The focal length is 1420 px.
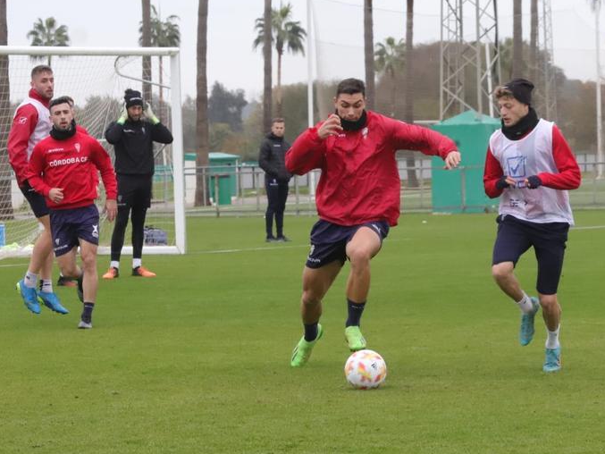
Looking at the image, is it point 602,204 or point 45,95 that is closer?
point 45,95

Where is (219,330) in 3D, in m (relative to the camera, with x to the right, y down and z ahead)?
(-0.72, 0.89, 12.28)

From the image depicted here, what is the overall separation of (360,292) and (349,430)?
2.35 meters

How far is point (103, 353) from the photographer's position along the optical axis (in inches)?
425

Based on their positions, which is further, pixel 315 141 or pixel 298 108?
pixel 298 108

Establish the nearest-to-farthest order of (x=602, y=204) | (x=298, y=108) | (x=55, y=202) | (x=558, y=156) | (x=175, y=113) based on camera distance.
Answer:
(x=558, y=156) < (x=55, y=202) < (x=175, y=113) < (x=602, y=204) < (x=298, y=108)

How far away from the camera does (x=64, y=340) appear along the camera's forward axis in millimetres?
11747

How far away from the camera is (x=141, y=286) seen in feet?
55.3

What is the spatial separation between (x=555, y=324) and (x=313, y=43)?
39567mm

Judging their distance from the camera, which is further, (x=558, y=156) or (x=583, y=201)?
(x=583, y=201)

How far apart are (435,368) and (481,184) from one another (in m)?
28.2

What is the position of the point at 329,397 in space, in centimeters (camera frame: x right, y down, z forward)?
(16, 103, 859)

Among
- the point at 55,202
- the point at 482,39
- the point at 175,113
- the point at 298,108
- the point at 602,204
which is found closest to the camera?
the point at 55,202

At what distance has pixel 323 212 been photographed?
974cm

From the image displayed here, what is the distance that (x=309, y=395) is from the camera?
867 cm

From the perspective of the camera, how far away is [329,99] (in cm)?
4772

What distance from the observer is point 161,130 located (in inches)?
674

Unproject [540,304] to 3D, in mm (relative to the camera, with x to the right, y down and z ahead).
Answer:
(1642, 534, 9781)

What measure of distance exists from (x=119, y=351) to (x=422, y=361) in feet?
7.84

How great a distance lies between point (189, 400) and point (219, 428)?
97cm

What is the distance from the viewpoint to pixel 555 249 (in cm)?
963

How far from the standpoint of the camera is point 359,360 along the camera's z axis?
8772 mm

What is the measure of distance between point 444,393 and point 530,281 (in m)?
7.82
